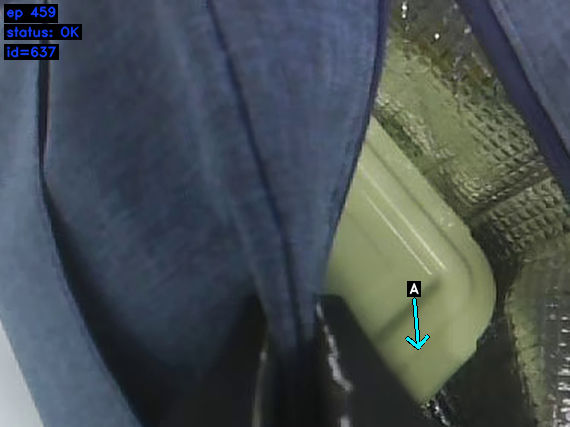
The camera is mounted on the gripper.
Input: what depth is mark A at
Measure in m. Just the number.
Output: 0.233
